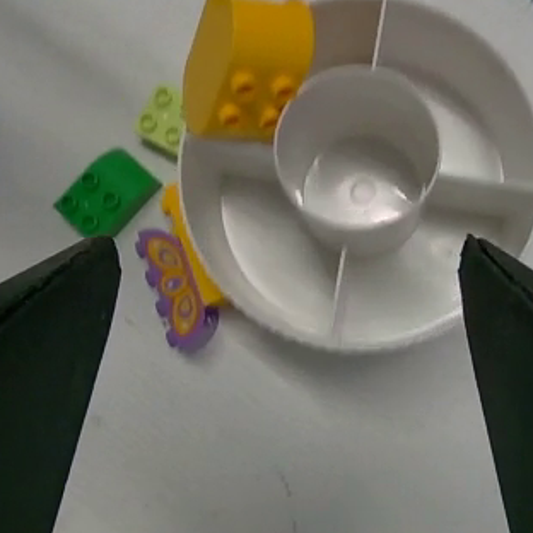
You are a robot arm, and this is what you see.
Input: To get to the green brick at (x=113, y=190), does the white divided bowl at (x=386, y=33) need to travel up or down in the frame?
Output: down
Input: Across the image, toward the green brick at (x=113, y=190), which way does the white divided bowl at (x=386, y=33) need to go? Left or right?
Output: left
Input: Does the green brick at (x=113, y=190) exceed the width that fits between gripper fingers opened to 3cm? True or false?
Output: true
